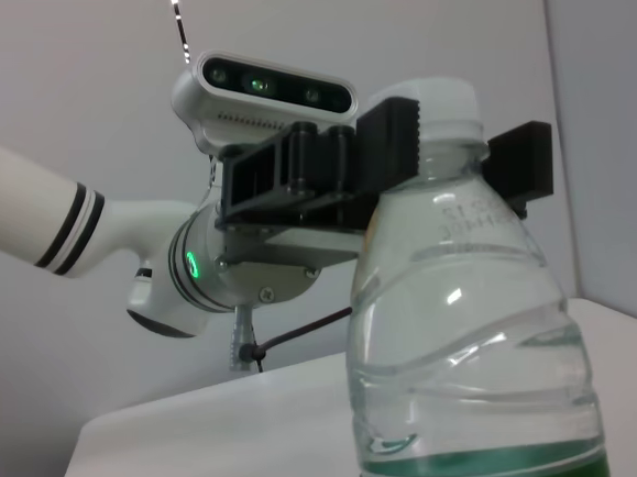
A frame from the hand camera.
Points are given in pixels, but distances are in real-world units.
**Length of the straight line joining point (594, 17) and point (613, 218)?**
about 8.4 inches

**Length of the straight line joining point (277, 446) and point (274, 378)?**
about 6.2 inches

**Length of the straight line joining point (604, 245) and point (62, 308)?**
about 23.7 inches

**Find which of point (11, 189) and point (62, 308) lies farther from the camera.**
point (62, 308)

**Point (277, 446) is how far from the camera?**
about 22.8 inches

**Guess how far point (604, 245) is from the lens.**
about 29.9 inches

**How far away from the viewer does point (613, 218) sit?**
about 28.8 inches

